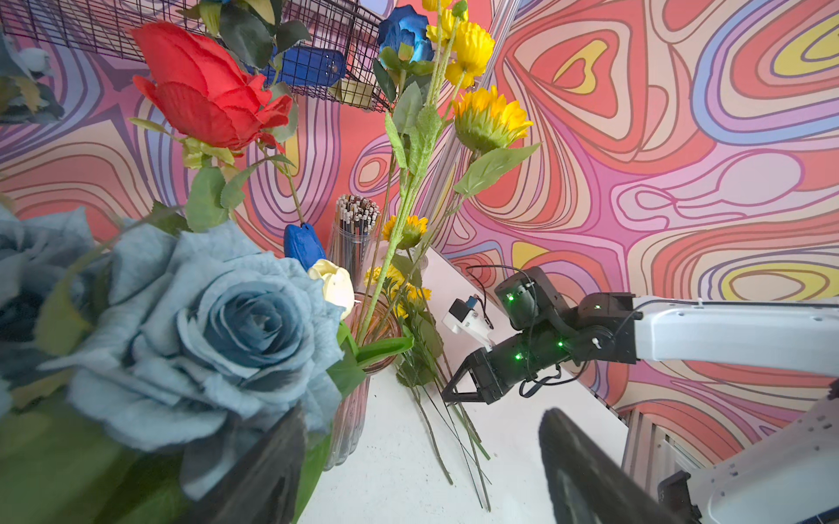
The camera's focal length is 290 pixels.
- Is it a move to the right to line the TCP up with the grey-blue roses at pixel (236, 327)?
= No
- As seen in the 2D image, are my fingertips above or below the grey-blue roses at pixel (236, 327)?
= Below
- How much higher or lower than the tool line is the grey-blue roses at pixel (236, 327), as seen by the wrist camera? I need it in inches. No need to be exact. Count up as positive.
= +1
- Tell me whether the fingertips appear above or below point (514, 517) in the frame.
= Above
